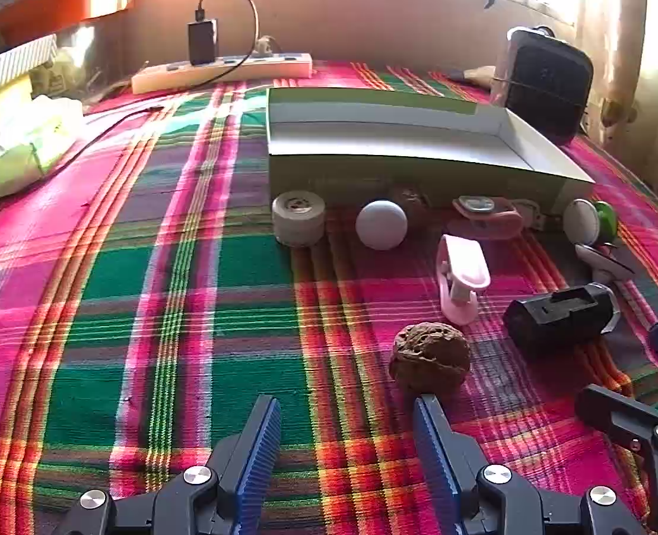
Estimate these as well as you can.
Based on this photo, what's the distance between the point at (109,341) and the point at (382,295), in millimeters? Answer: 128 mm
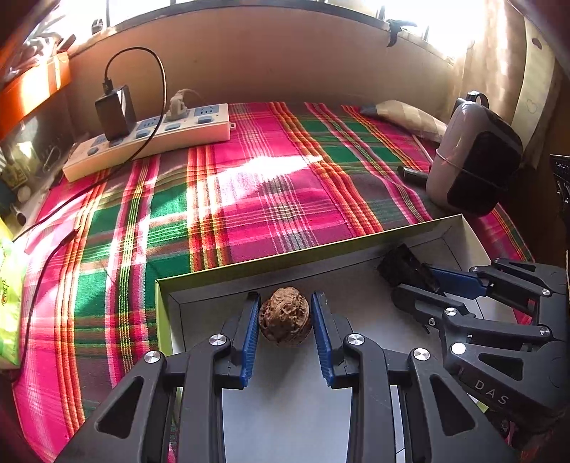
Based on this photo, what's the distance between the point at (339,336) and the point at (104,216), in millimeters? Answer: 225 mm
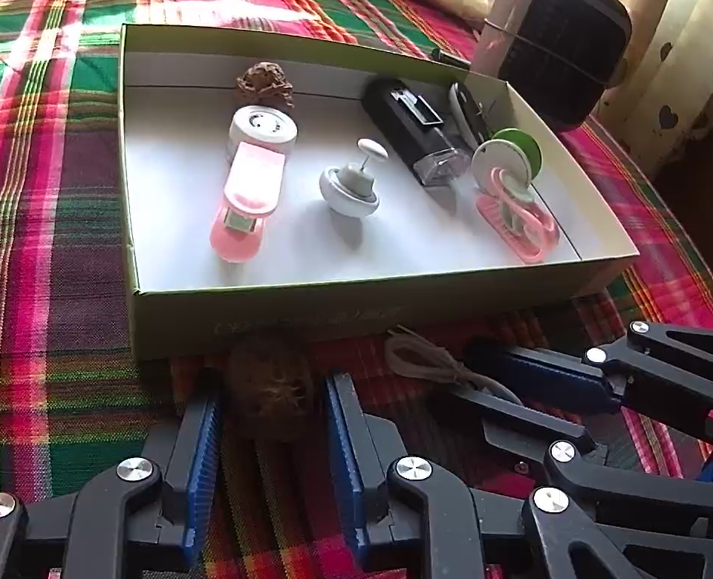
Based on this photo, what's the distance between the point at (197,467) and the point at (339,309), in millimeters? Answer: 64 mm
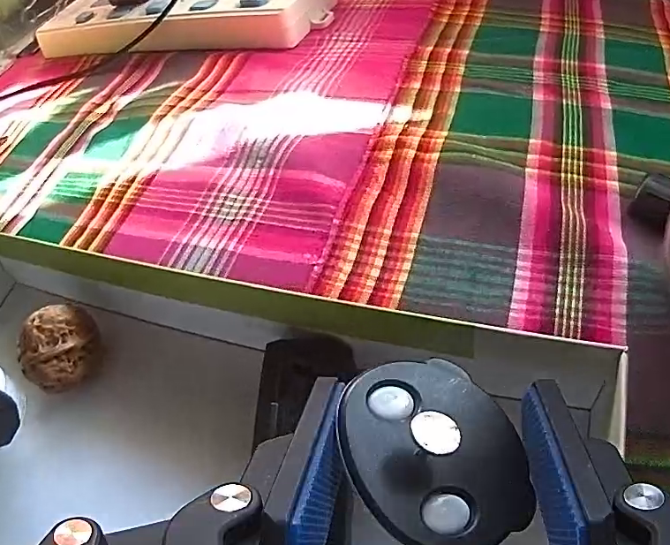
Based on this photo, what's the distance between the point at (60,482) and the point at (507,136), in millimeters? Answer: 223 mm
